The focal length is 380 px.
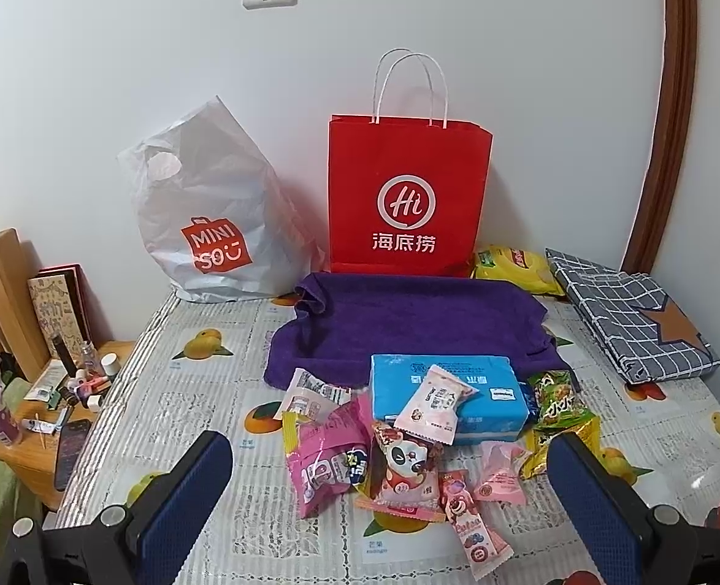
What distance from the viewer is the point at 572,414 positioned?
0.35m

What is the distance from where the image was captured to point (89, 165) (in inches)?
23.04

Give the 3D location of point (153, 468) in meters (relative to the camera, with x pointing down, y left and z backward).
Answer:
(0.178, 0.223, -0.322)

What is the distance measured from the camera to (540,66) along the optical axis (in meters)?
0.54

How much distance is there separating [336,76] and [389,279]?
0.35 metres

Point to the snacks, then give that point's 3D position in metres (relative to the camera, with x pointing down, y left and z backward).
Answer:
(397,454), at (0.134, -0.030, -0.293)

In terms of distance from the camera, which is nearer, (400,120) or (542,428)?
(542,428)

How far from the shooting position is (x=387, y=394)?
35.3 cm

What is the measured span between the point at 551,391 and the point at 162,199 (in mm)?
541

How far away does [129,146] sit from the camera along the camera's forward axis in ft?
1.90

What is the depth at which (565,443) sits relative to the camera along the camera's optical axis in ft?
0.29

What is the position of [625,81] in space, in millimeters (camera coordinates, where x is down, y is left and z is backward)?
(-452, -524, -539)

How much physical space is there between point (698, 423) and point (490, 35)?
707mm

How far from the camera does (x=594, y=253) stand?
73.6 centimetres

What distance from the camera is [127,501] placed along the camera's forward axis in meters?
0.28

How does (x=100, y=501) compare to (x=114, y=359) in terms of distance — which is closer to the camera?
(x=100, y=501)

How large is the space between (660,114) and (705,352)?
0.51m

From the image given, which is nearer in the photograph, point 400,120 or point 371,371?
point 371,371
